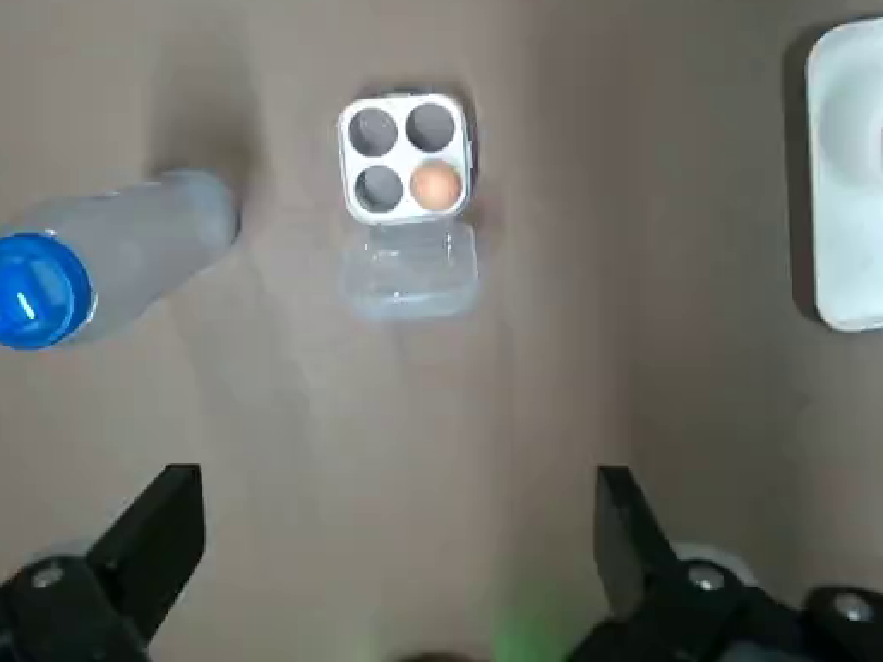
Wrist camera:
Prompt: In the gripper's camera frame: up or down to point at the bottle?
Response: Up.

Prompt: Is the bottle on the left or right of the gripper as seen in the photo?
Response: Left.

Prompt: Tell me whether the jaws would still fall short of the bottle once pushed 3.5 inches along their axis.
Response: Yes.

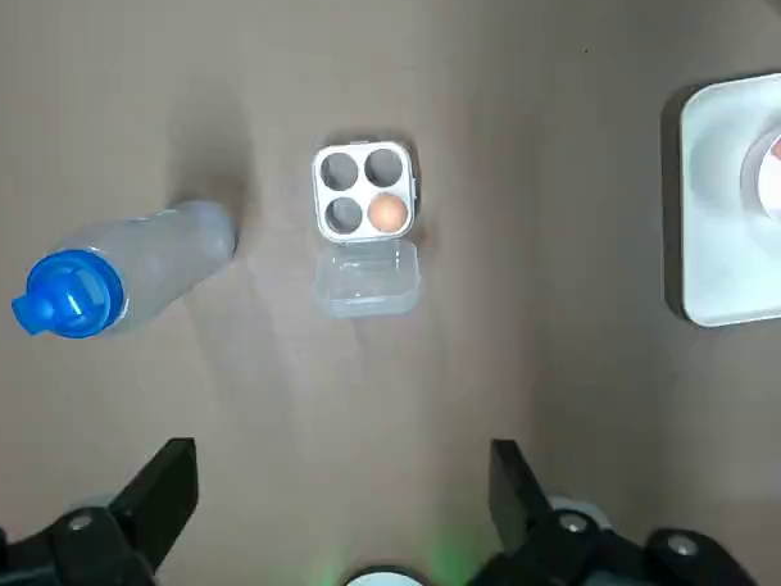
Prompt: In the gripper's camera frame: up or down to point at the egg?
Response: Up.

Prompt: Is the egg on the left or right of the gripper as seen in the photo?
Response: Right.

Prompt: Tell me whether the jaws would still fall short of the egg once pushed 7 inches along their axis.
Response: Yes.

